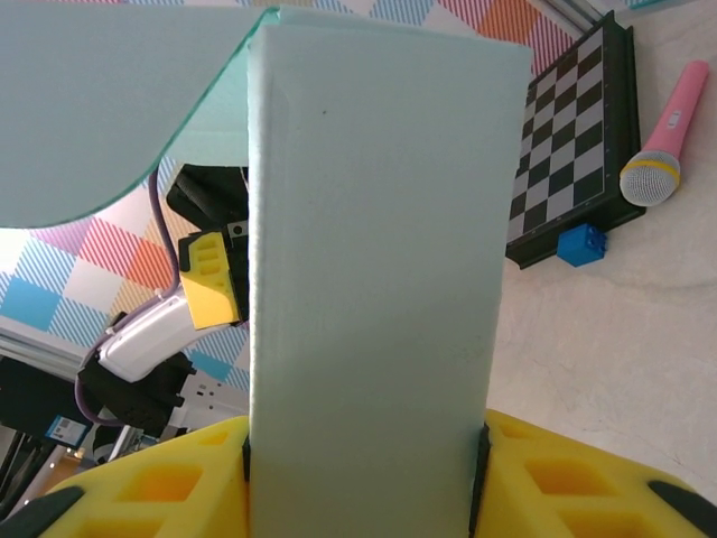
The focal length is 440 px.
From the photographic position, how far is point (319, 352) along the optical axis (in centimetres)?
7.2

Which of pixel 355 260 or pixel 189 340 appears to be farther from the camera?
pixel 189 340

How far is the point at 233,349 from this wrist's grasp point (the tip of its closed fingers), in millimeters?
788

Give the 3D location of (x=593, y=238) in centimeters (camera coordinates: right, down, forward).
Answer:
(27.1, -3.7, 49.4)

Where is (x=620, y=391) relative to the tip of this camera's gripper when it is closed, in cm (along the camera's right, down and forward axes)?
(24.7, 7.8, 31.3)

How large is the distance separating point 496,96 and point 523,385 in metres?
0.511

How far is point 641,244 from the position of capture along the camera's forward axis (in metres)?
0.458

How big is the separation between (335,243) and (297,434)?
3.4cm

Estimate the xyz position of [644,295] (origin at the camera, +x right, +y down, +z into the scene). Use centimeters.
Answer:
(28.6, 2.4, 42.8)

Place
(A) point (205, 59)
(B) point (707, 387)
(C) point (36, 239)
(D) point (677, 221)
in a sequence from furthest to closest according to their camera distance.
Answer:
(C) point (36, 239) → (D) point (677, 221) → (B) point (707, 387) → (A) point (205, 59)

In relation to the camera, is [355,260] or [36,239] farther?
[36,239]

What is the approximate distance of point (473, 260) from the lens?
7.2cm

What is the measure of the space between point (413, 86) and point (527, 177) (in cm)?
62.9

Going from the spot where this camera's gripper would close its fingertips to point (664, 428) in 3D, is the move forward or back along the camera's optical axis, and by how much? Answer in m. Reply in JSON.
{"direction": "forward", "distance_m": 0.264}

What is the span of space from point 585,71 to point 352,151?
0.703 m

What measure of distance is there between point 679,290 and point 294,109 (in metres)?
0.456

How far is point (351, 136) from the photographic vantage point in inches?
2.60

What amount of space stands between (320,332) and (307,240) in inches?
0.60

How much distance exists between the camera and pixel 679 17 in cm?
56.4

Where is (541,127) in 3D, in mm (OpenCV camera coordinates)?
(286, -217, 664)

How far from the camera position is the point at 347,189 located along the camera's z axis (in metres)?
0.068

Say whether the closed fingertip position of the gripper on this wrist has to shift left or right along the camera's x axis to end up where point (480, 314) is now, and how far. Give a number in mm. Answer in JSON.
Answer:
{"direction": "right", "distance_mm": 20}

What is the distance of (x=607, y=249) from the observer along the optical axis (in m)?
0.496

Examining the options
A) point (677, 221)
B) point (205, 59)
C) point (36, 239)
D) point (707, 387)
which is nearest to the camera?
point (205, 59)

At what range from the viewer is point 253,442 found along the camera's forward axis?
7.6 cm

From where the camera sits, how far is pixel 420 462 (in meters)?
0.078

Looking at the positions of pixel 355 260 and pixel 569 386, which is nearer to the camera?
pixel 355 260
